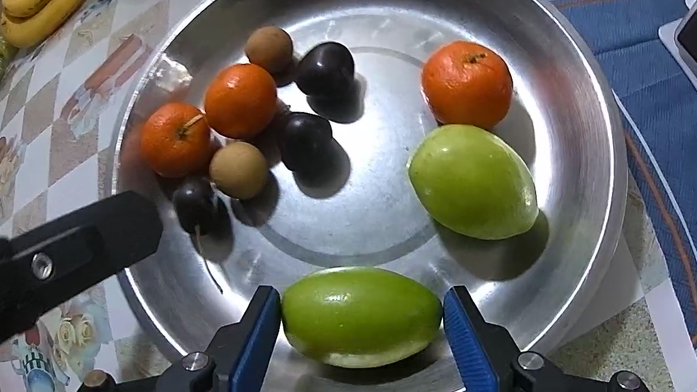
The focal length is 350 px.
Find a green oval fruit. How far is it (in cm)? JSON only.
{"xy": [349, 317], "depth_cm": 10.1}
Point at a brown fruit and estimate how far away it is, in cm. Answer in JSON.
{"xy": [269, 47], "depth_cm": 16.1}
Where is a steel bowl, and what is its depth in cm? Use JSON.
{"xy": [394, 1], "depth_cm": 17.6}
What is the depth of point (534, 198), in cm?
12.0
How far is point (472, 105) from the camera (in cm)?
12.9
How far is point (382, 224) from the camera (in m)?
0.15
